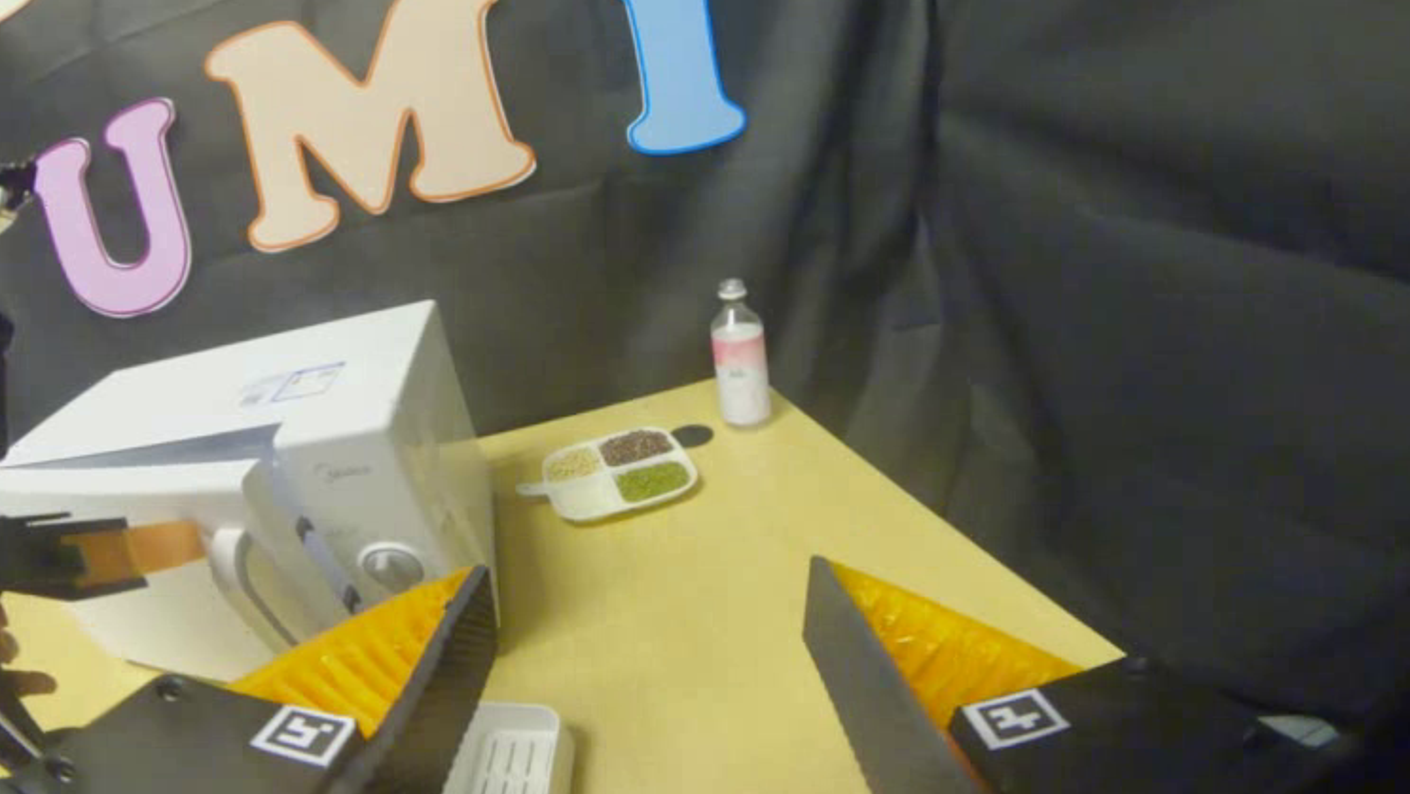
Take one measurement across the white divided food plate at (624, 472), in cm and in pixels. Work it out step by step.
True size ≈ 17.8 cm
Opposite edges: (531, 496), (686, 455)
Size in the image = sqrt((686 - 531)^2 + (496 - 455)^2) = 160 px
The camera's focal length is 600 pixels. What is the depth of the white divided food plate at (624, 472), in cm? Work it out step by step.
Distance from the camera = focal length * true size / size in the image = 600 * 17.8 / 160 = 66.8 cm
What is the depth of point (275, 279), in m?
0.658
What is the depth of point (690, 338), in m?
0.810
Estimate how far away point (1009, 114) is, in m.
0.657
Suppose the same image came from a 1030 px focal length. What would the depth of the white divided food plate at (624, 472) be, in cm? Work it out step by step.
Distance from the camera = focal length * true size / size in the image = 1030 * 17.8 / 160 = 114.6 cm
